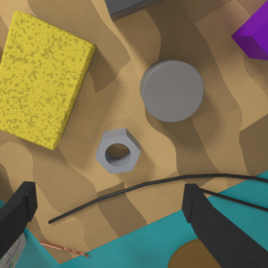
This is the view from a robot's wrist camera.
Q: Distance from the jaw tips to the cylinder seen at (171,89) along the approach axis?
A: 4.9cm.
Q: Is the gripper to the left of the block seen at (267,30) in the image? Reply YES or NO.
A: YES.
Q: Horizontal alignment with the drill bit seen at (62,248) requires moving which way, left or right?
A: Left.
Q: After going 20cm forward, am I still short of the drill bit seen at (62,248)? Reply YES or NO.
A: NO.
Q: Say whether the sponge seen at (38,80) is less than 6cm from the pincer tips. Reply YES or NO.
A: NO.
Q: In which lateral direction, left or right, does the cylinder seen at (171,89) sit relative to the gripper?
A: Right.
